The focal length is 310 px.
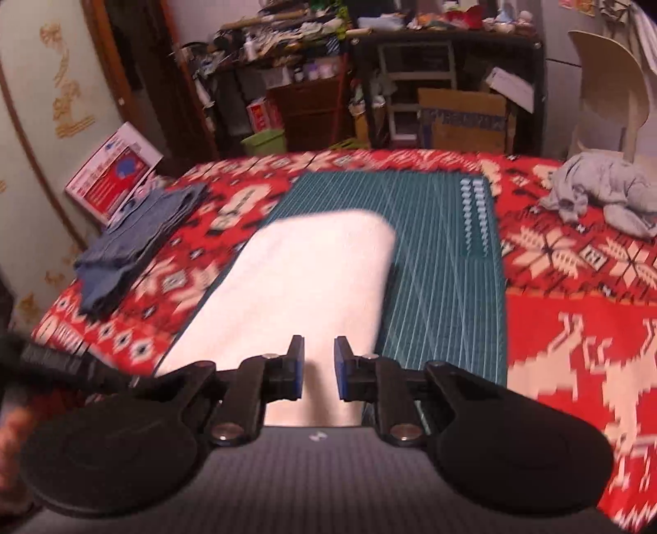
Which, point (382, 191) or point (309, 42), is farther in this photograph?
point (309, 42)

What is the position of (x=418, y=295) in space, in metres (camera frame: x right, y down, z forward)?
(0.091, 0.024, 0.264)

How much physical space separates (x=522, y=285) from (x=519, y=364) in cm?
8.7

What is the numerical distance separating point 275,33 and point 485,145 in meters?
1.43

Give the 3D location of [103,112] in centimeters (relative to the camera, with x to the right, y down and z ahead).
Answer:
(-123.9, -90.7, 127.2)

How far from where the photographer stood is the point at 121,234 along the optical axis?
44.7cm

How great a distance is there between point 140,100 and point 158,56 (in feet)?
2.32

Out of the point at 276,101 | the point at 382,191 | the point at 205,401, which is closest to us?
the point at 205,401

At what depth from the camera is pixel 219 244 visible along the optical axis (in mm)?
402

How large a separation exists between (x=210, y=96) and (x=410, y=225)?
2.08 m

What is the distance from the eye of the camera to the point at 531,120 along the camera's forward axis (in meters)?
1.16

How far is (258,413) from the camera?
65mm

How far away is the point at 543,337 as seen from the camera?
197 mm

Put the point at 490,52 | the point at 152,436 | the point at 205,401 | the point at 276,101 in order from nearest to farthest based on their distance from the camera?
the point at 152,436 < the point at 205,401 < the point at 490,52 < the point at 276,101

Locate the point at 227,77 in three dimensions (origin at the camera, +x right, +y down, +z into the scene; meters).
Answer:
(-0.723, -1.536, 2.034)

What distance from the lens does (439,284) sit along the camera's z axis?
0.27 metres

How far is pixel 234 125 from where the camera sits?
2.31 m

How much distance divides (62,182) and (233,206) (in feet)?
4.55

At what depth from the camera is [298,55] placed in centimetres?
151.2

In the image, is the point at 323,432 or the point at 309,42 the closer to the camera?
the point at 323,432

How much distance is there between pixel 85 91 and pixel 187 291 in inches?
68.03

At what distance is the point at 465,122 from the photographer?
130.0 cm
